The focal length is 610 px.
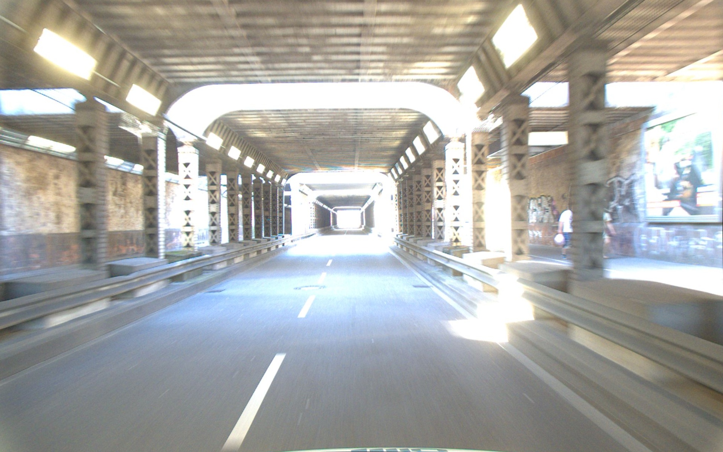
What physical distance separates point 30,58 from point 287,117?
1076 centimetres

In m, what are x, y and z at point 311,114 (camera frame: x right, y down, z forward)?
(-1.72, -3.20, 18.88)

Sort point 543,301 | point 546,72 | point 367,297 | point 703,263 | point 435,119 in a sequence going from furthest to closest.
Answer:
point 435,119, point 703,263, point 367,297, point 546,72, point 543,301

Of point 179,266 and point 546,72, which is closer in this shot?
point 546,72

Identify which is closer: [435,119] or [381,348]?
[381,348]

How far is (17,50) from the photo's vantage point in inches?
329

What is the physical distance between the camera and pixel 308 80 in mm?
14519

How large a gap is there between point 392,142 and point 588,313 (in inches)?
785

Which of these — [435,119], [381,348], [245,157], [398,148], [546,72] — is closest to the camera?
[381,348]

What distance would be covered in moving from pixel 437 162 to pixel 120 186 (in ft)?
52.1

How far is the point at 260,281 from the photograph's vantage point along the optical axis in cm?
1688

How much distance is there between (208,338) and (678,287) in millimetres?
5909

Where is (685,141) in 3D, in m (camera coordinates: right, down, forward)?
(8.58, -2.09, 16.40)

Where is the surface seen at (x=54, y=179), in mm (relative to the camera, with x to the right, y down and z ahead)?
(-11426, -1507, 22157)

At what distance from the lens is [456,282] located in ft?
44.7

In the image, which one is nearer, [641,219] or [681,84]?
[641,219]

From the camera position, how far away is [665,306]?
5.13 metres

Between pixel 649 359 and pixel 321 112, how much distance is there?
1466 centimetres

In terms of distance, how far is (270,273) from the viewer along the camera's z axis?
19513mm

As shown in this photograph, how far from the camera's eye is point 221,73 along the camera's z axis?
13338mm

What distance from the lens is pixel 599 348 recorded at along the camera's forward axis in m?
6.42

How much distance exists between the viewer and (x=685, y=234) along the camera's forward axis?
16542 millimetres

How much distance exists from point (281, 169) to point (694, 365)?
33.8 m
